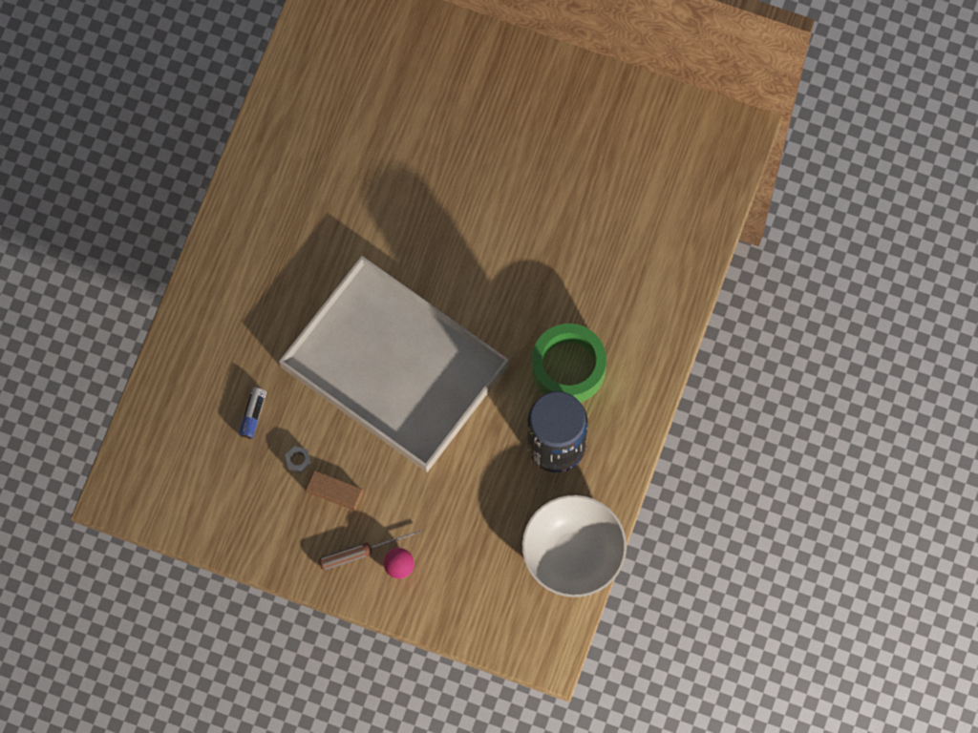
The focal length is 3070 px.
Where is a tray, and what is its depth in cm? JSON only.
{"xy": [393, 364], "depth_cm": 434.1}
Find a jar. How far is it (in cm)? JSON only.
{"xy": [557, 431], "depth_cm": 415.6}
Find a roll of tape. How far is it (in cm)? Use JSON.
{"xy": [574, 337], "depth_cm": 432.1}
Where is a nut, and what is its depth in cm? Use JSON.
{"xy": [298, 451], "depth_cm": 429.8}
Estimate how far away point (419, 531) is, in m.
4.268
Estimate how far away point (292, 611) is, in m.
4.870
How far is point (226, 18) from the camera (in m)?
5.140
